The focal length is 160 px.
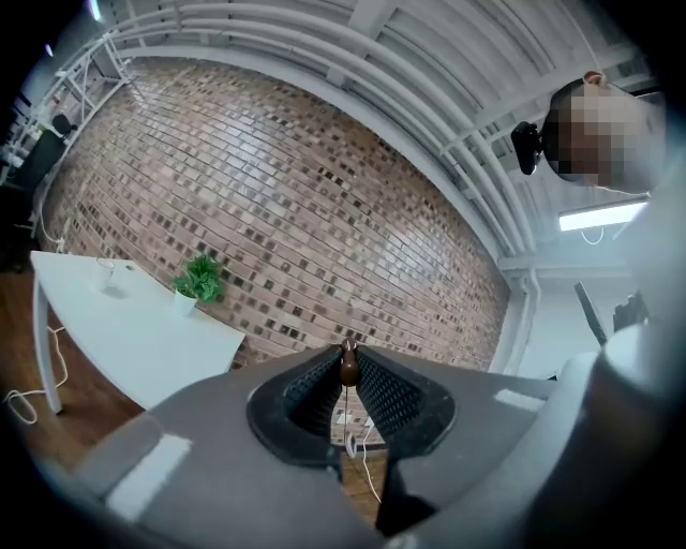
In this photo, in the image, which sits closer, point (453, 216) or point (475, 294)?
point (453, 216)

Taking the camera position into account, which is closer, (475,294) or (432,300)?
(432,300)

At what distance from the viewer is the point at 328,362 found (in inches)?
3.32

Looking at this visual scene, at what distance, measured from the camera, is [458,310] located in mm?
1321

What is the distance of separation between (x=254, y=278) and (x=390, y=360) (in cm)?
83.3

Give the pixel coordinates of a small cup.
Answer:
[108, 276]

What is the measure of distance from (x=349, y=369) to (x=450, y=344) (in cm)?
168.5

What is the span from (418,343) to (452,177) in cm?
176.6

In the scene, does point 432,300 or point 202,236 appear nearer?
point 202,236

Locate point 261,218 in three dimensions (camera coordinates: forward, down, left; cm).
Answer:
(76.9, -27.4, 43.5)

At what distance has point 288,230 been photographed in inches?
32.26

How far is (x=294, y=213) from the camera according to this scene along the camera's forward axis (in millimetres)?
830

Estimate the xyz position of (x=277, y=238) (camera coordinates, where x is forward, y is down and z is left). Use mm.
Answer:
(798, -167, 350)

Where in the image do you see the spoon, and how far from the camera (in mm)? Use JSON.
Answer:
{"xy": [348, 366], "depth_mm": 97}

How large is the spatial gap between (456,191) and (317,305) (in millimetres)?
1661

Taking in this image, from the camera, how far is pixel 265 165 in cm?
76.8

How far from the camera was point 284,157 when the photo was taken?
80.4 cm

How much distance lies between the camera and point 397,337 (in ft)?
3.470

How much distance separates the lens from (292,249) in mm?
825
